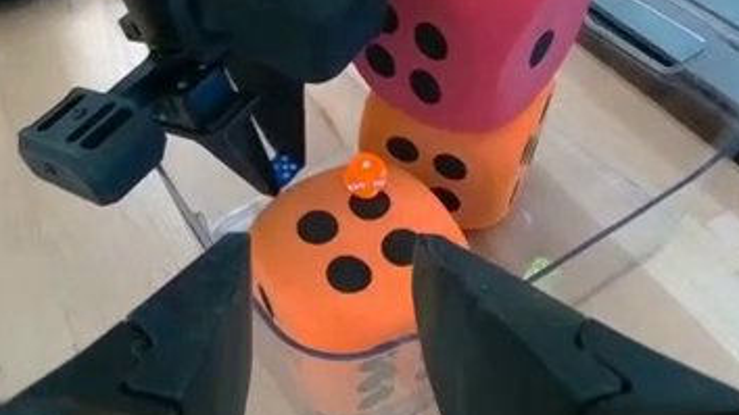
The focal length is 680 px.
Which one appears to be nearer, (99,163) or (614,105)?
(99,163)

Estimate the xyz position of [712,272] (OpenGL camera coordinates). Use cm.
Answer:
(17.5, -3.2, -37.9)

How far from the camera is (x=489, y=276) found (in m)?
0.093

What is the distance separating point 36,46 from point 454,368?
491 millimetres

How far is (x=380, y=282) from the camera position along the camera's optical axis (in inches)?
10.37

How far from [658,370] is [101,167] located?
186 mm

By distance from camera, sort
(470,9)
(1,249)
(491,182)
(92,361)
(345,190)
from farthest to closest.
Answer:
(1,249)
(491,182)
(345,190)
(470,9)
(92,361)

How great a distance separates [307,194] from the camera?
0.925 ft

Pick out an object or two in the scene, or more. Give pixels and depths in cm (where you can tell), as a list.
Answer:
- orange die (458, 172): 33.4 cm
- clear container (698, 132)

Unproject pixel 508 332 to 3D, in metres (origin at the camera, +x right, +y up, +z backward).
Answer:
(0.015, -0.013, -0.077)

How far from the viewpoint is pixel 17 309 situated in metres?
0.346

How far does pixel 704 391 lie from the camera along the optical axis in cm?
6.7

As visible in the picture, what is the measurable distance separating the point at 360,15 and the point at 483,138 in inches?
4.38

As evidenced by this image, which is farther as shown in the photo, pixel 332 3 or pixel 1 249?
pixel 1 249

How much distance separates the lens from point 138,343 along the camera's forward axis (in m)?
0.068

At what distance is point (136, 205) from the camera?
0.393 m

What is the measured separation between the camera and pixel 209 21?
0.722 ft
